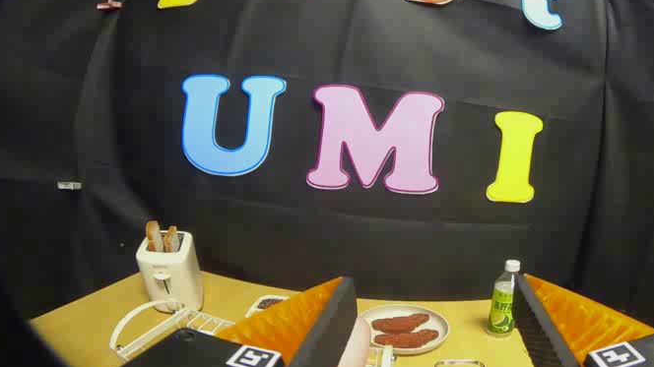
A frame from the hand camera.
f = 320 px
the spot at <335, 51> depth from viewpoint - 791 mm
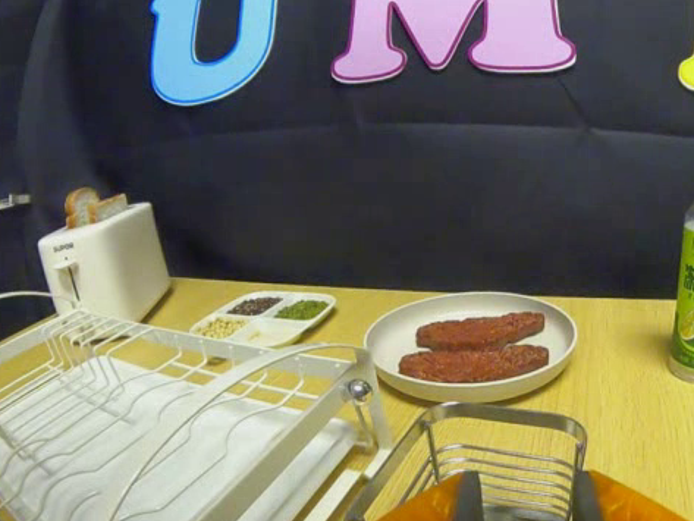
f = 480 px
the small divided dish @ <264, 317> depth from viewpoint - 557 mm
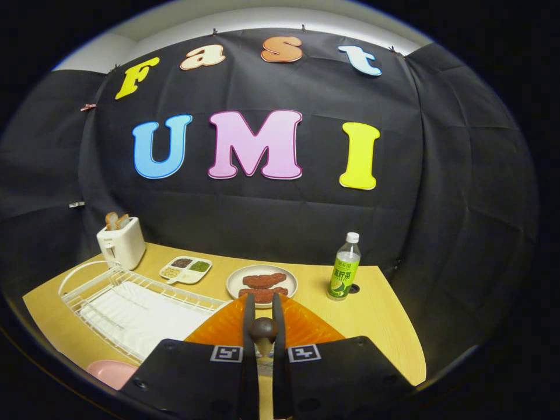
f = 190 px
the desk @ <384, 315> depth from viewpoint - 351 mm
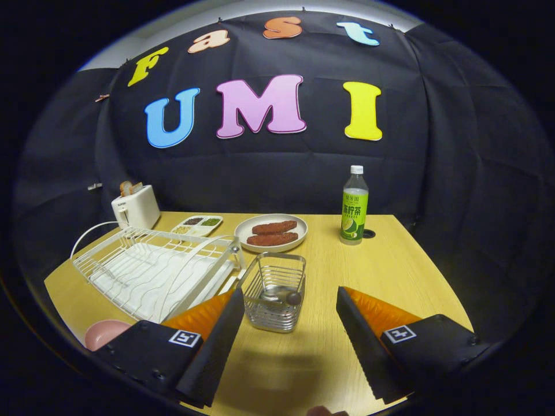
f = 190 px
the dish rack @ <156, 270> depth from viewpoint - 348 mm
